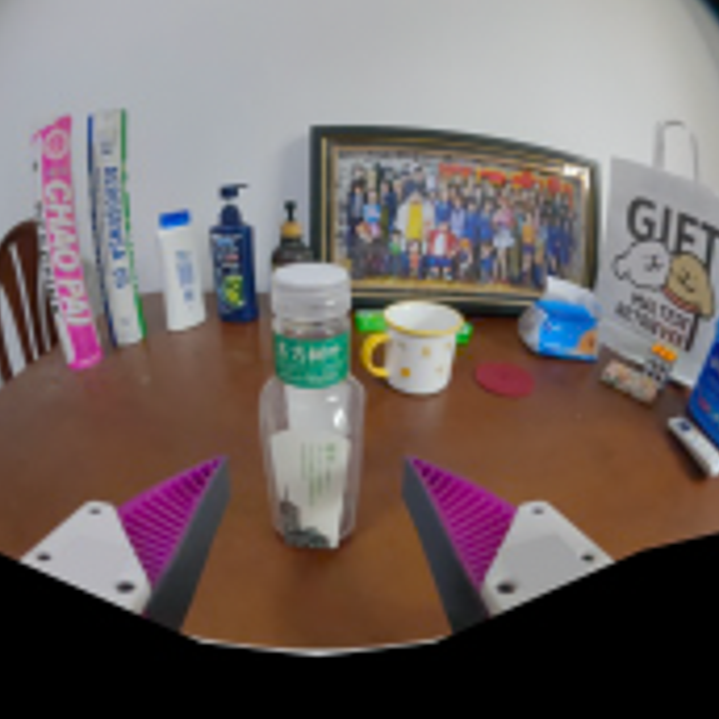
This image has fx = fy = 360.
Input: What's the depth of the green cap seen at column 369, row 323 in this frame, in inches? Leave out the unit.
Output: 23.1
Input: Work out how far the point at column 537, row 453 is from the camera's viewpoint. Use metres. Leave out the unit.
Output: 0.347
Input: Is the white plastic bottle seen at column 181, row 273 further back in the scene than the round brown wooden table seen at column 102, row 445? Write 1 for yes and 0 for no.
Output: 1
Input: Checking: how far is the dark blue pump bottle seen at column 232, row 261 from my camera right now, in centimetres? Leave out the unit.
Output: 55.1
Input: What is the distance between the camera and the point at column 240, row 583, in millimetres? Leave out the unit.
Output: 217
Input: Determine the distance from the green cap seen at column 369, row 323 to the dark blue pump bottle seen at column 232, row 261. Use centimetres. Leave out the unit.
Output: 24.7
